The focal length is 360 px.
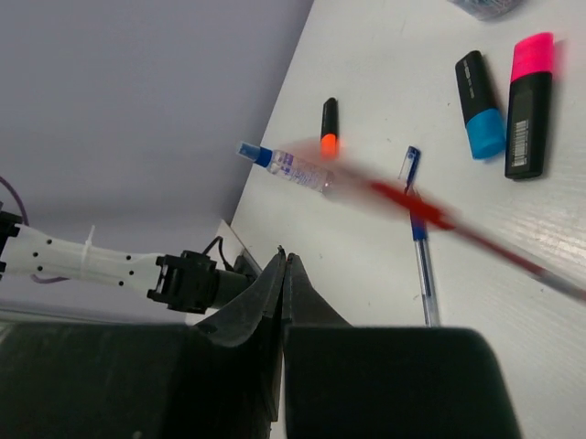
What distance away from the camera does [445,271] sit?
0.926 feet

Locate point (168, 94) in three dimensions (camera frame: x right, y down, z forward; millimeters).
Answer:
(-269, -248, 723)

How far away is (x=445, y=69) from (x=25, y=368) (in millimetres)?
389

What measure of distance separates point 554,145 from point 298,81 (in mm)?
526

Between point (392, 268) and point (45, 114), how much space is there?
2.227ft

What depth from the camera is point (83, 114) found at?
67.4cm

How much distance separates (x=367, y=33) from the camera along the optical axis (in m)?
0.503

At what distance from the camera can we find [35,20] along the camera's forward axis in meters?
0.613

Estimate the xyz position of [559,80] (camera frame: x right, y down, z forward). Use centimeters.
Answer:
(17.9, -9.5, 24.5)

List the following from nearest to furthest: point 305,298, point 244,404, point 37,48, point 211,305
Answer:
point 244,404, point 305,298, point 211,305, point 37,48

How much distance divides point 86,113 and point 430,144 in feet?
2.110

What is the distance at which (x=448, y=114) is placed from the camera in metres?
0.326

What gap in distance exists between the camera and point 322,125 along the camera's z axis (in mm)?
510

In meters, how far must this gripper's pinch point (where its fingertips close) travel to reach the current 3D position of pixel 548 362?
0.171

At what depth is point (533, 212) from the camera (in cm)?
23.6

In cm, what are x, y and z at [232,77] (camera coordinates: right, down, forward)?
(-14.7, -29.7, 76.1)

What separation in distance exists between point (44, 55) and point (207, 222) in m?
0.430

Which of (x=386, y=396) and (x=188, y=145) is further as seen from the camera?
(x=188, y=145)

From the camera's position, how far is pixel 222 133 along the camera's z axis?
0.784 meters

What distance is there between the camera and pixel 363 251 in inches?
14.82

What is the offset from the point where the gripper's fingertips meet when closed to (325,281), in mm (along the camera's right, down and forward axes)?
(34, 56, 272)

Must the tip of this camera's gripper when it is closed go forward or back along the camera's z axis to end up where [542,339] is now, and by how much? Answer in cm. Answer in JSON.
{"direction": "forward", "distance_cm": 6.1}

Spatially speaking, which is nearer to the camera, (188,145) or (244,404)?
(244,404)

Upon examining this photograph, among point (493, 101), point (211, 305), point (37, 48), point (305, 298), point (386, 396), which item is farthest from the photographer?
point (37, 48)

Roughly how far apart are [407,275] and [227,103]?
0.600m

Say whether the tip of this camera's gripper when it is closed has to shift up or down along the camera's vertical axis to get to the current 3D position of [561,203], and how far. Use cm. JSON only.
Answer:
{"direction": "up", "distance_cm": 2.7}

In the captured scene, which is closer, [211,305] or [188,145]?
[211,305]
